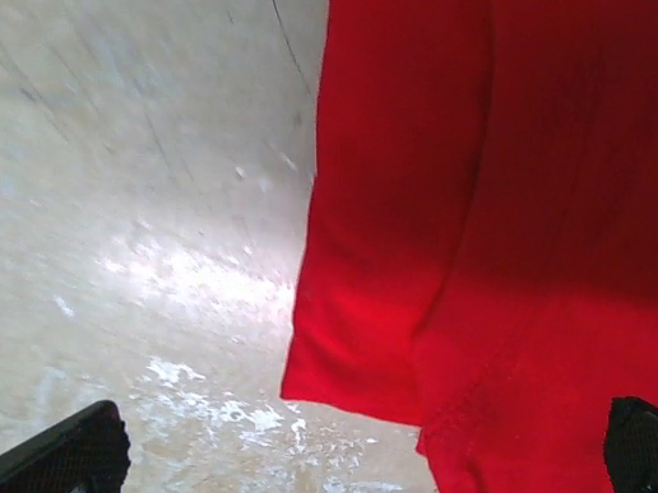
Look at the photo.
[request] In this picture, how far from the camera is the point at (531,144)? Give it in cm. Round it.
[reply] 12 centimeters.
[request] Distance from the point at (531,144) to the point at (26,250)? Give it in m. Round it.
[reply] 0.17 meters.
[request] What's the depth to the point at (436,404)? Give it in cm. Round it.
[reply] 15 centimeters.
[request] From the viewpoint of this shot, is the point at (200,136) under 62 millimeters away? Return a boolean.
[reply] False
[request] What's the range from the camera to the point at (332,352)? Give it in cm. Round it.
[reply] 15 centimeters.
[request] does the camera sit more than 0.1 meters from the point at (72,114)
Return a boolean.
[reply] True
